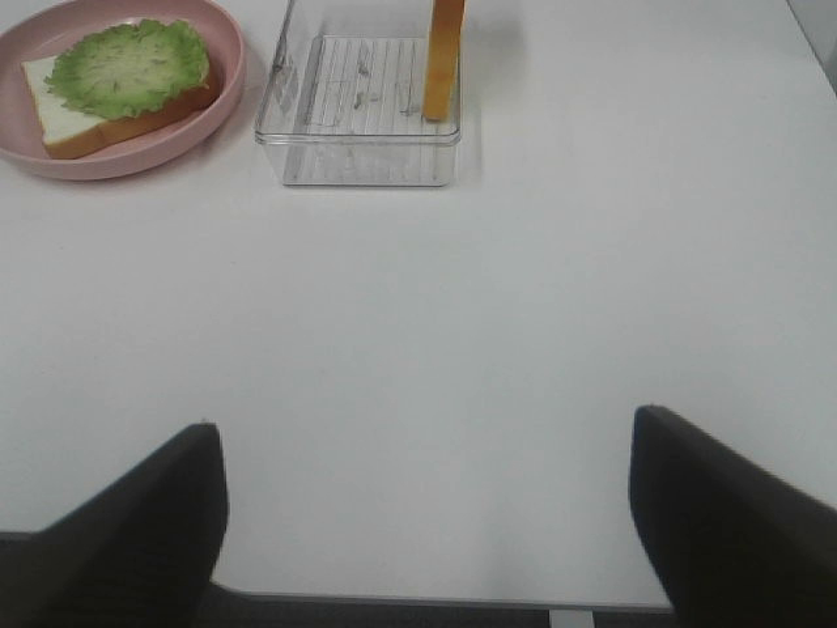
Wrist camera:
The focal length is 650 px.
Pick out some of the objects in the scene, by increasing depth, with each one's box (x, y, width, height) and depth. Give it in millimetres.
bread slice: [22, 56, 199, 104]; 453 mm
clear plastic basket: [255, 0, 205, 187]; 500 mm
pink plate: [0, 0, 246, 181]; 533 mm

